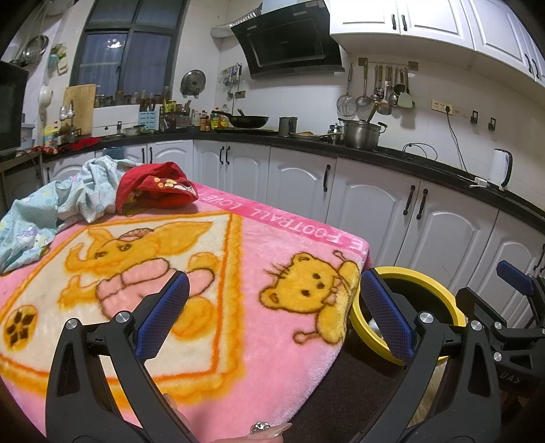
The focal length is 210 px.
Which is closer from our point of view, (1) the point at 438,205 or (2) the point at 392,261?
(1) the point at 438,205

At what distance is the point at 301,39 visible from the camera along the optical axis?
111.0cm

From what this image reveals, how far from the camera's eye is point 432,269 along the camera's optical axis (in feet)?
2.282

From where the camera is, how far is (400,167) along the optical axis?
706 mm

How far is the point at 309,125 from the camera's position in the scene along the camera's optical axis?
58.29 inches

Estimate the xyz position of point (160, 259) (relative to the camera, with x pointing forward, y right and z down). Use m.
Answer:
(0.312, -0.189, 0.072)

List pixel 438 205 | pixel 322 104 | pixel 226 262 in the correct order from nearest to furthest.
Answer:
1. pixel 226 262
2. pixel 438 205
3. pixel 322 104

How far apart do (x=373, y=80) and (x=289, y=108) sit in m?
0.722

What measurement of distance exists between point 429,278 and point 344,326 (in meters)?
0.315

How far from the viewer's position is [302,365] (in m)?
0.176

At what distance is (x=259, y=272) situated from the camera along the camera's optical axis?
1.055 ft

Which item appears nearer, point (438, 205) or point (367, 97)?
point (438, 205)

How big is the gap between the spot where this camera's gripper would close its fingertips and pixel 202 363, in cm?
13.7

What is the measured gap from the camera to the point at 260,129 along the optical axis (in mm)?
1573

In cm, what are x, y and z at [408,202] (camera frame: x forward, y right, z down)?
(71.3, 54.4, -5.8)

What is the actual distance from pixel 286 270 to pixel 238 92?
208.5 centimetres

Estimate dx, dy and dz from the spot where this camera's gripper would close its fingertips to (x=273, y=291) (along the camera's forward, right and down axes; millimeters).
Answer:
(154, 1, 70)

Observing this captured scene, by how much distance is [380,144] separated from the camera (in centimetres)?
119.3

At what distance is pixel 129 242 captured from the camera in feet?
1.116

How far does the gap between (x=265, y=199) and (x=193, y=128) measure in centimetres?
106.6

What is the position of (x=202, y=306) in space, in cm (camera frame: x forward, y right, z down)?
(23.9, -8.9, 11.4)

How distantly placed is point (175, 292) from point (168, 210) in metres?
0.466

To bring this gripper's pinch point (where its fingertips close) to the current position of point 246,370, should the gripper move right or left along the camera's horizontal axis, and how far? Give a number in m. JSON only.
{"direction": "left", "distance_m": 0.025}

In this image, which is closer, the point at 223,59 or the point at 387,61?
the point at 387,61

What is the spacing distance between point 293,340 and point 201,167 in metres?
1.594

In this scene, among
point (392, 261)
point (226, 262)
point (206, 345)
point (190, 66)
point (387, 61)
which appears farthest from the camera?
point (190, 66)

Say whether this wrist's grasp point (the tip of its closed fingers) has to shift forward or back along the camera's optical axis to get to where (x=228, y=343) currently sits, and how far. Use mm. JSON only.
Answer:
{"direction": "forward", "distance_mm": 64}
